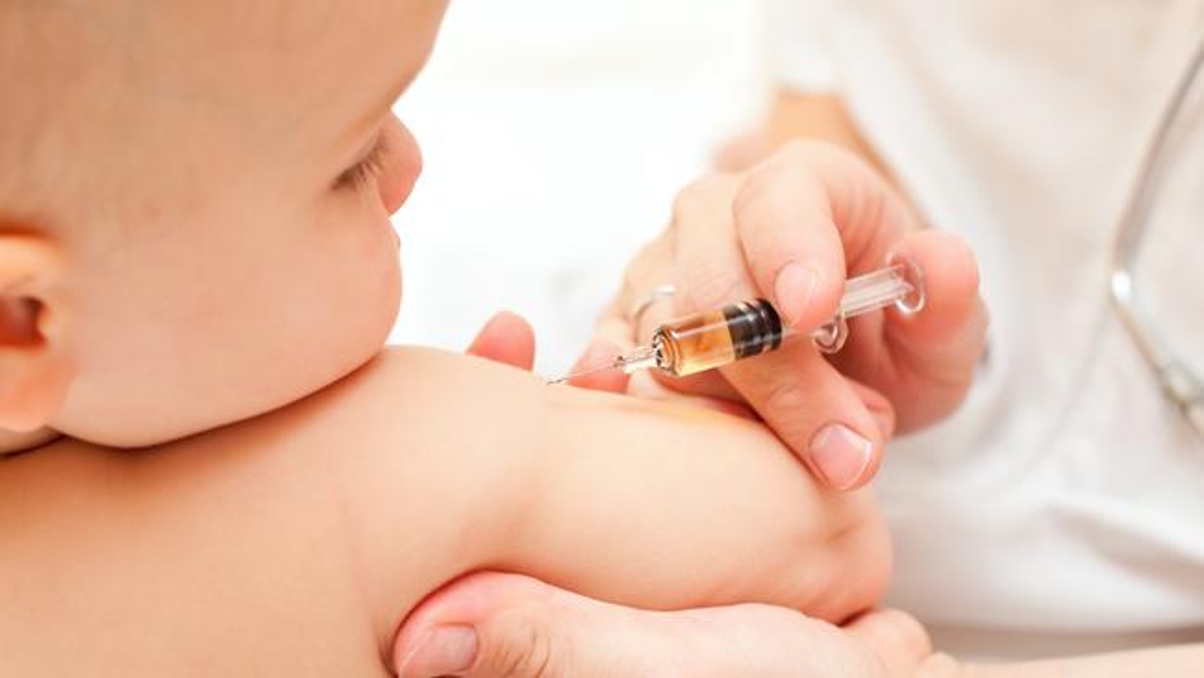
Of pixel (202, 139) and the needle at (619, 364), the one in front from the camera's view is pixel (202, 139).
For the syringe at (764, 325) versus pixel (988, 484), the deeper object is pixel (988, 484).
The syringe barrel at (717, 338) and pixel (1201, 508) differ in depth, and the closer of them is the syringe barrel at (717, 338).
The direct distance between the needle at (619, 364) and the syringe barrel at (717, 338) works out to 33 millimetres.
